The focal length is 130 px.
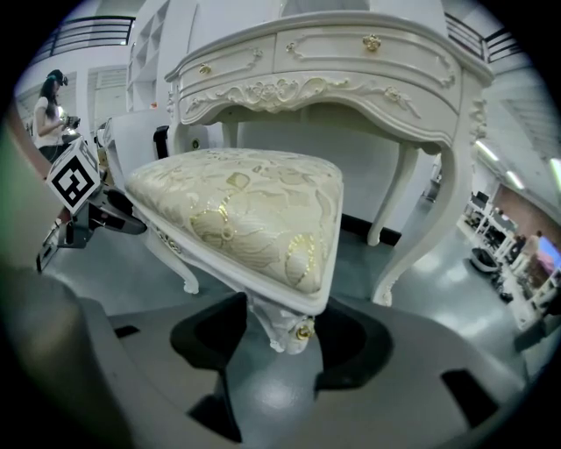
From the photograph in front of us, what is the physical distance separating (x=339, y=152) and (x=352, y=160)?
75 millimetres

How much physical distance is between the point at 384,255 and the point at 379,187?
37.0 centimetres

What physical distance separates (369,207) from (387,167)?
23.1 cm

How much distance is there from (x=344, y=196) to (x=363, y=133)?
13.11 inches

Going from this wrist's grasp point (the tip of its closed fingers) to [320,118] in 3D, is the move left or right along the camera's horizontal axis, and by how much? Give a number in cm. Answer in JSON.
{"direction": "right", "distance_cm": 16.9}

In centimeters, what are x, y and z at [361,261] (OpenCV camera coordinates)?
(38.8, 17.6, 58.6)

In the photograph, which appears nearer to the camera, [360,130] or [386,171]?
[360,130]

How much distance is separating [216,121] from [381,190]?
91.6 centimetres

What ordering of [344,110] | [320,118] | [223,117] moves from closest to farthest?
[344,110]
[320,118]
[223,117]

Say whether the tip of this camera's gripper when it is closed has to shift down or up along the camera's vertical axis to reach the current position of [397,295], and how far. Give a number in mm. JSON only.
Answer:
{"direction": "down", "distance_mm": 247}

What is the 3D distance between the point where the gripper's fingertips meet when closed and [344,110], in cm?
65.7

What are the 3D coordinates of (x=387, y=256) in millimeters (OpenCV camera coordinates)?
(585, 170, 614)

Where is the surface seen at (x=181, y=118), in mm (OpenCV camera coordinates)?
(-354, -373, 313)

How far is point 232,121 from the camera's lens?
572mm

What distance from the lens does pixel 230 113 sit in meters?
0.54

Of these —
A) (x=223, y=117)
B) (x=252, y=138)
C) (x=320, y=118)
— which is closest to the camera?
(x=320, y=118)

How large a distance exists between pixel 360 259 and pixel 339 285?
20.5cm

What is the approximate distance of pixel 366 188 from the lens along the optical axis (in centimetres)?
60.6

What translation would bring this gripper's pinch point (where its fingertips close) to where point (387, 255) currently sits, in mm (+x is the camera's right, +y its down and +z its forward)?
(596, 113, 513)

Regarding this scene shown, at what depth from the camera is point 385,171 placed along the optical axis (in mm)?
519

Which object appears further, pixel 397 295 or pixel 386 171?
pixel 386 171

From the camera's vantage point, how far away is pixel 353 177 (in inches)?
23.81

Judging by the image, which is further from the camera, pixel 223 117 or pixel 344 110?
pixel 223 117

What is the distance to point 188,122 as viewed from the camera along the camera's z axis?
0.31m

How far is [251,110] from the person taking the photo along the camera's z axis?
0.52 meters

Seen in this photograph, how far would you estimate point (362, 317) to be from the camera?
0.159 feet

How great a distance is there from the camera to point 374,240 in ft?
2.12
